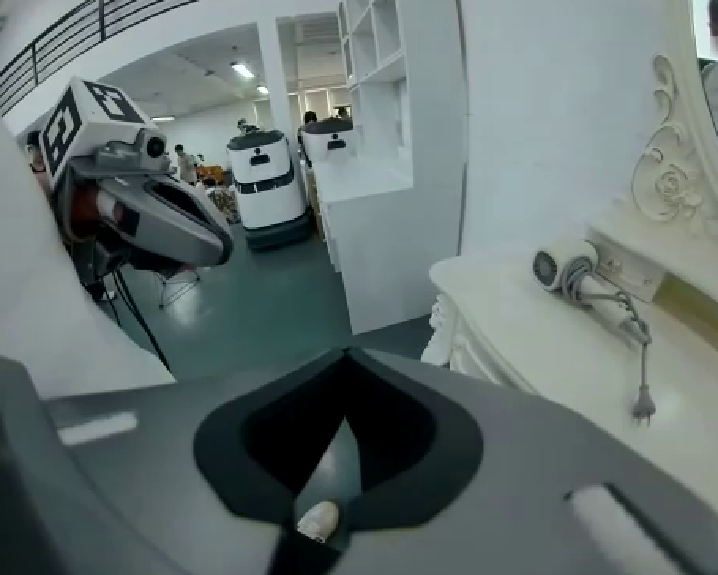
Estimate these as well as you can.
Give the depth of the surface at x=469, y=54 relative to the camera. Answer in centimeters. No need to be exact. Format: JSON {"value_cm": 60}
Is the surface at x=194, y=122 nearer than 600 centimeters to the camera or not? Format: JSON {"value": true}
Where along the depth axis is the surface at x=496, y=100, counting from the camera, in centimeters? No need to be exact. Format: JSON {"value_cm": 60}
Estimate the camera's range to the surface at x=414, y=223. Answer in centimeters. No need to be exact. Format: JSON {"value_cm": 102}
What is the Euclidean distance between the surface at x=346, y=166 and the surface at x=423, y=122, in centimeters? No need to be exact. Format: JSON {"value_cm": 75}
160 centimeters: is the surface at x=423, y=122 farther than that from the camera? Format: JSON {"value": false}
